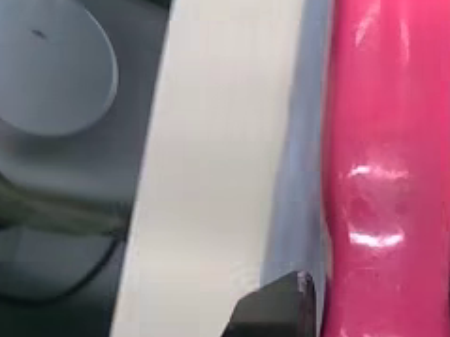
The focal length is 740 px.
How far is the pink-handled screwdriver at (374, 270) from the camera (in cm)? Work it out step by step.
Actual span ≈ 1.5 cm
Opposite edges: (330, 269), (449, 272)
Apparent span = √((449 − 330)² + (272 − 269)²) = 119 px
Depth = focal length × actual span ÷ apparent span = 740 × 1.5 ÷ 119 = 9.3 cm
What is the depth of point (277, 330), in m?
0.079
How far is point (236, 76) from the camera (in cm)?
16.9
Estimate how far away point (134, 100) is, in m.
0.268
